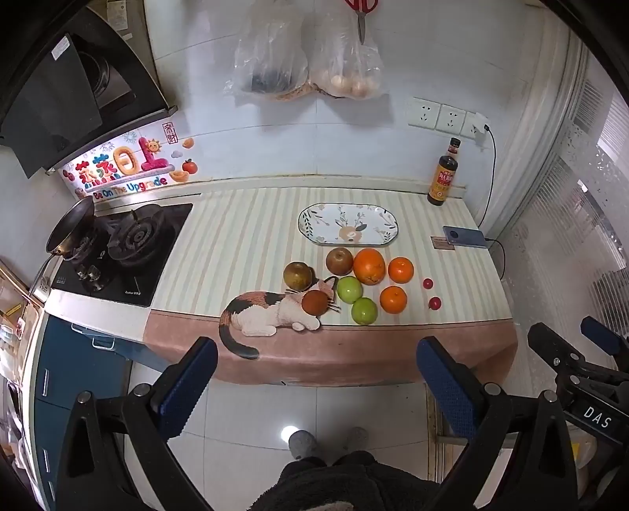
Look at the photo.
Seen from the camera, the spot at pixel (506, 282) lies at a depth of 645 mm.
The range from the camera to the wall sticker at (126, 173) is 686 mm.
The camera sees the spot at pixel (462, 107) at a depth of 494 mm.
